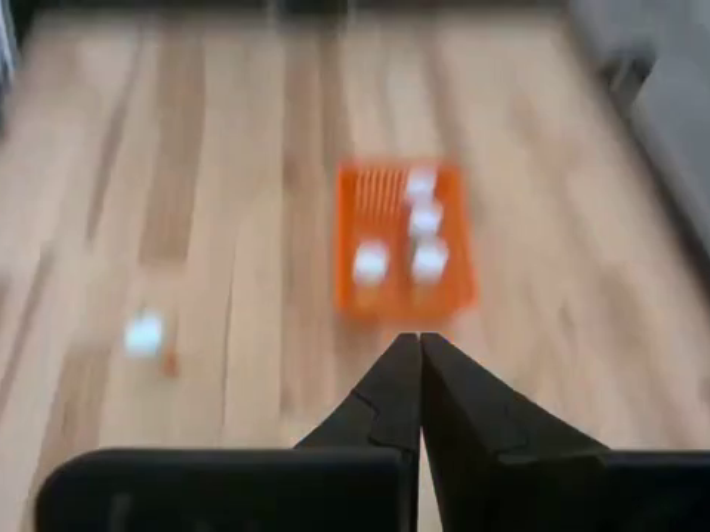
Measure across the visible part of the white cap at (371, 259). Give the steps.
Real span ≈ 3.5 cm
Endpoints: (371, 241), (371, 284)
Span in the image = 284 - 241 = 43 px
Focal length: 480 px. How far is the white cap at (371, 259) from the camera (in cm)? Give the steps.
Distance = focal length · real span / span in the image = 480 · 3.5 / 43 = 39.1 cm
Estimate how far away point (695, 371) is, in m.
0.41
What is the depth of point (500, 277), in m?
0.46
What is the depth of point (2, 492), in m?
0.34
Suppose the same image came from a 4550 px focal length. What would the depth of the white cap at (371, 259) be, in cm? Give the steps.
Distance = focal length · real span / span in the image = 4550 · 3.5 / 43 = 370.3 cm
